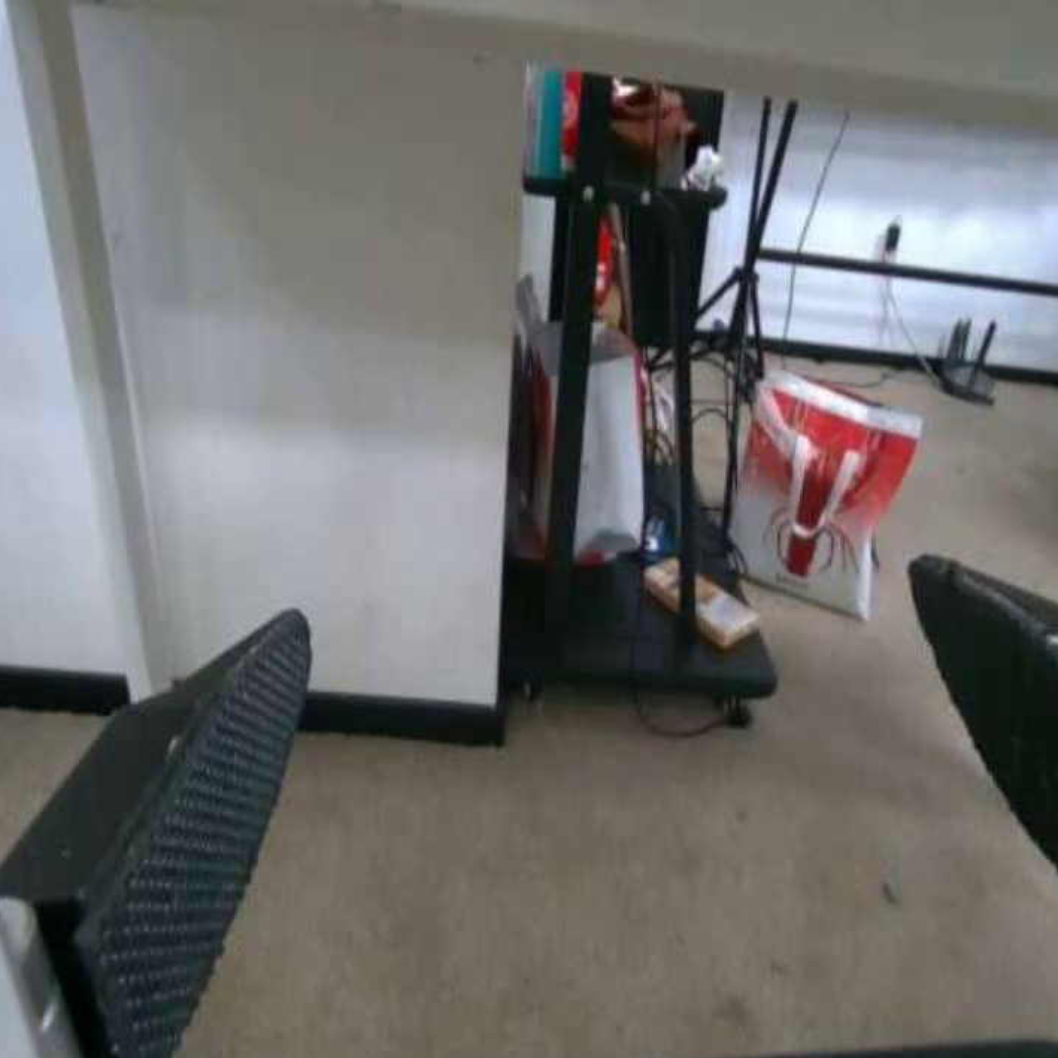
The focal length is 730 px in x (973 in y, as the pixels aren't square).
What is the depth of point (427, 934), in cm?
78.4
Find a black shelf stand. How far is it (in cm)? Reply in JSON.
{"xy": [576, 624], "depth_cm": 111.9}
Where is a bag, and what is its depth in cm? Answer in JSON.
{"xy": [830, 452], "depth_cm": 131.1}
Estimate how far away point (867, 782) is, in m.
1.037
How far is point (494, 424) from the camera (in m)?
0.866
